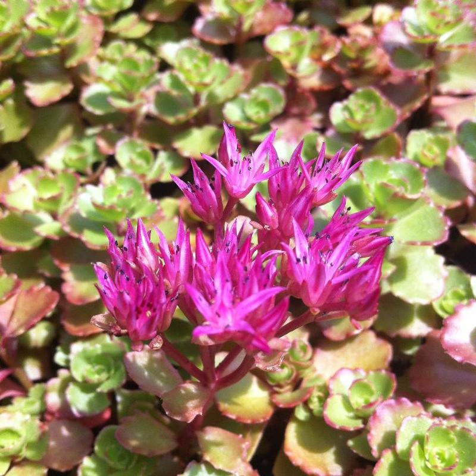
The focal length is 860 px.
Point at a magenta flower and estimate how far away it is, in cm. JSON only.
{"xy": [135, 287], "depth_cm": 13.7}
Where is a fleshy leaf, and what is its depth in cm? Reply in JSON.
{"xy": [352, 354], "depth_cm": 18.0}
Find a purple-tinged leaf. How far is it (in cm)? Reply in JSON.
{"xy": [146, 435], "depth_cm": 16.2}
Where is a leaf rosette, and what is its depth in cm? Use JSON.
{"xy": [356, 397], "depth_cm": 16.6}
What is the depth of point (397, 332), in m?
0.180
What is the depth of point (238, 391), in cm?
16.8
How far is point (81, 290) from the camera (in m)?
0.180
